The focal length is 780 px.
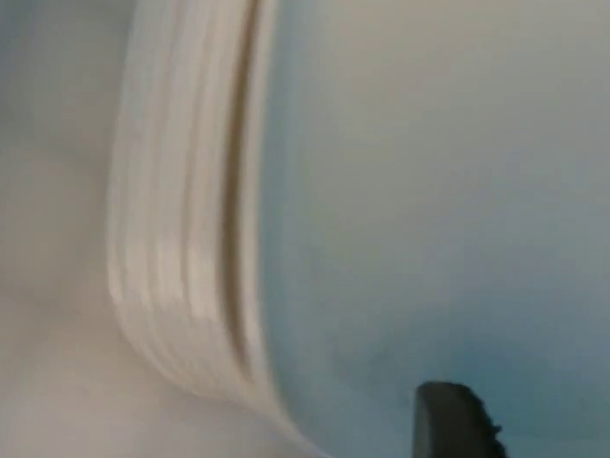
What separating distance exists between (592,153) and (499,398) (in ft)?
0.255

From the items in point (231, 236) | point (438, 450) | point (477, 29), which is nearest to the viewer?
point (438, 450)

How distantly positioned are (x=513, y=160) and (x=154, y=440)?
0.125m

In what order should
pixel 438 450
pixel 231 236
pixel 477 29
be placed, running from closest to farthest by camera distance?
pixel 438 450, pixel 231 236, pixel 477 29

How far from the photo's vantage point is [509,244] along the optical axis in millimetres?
202

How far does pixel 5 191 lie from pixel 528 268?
137 millimetres

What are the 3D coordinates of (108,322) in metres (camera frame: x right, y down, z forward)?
(-0.054, 0.026, 0.214)

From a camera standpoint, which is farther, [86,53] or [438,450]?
[86,53]

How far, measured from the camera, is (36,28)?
210 mm

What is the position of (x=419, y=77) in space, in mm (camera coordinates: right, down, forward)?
(27, -36, 188)

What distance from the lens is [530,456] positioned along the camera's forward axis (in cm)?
19.3

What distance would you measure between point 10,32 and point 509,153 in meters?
0.135

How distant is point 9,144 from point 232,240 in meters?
0.093

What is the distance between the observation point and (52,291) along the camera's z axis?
0.206 meters

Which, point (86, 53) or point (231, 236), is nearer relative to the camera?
point (231, 236)

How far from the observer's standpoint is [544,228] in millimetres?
210

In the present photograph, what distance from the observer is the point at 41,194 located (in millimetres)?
208

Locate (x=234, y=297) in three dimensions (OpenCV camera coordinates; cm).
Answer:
(-1.3, 1.2, 14.1)

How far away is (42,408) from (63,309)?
0.026 metres

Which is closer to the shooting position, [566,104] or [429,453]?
[429,453]

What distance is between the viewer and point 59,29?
214mm

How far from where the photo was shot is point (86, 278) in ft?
0.693

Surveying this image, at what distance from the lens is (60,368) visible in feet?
0.679
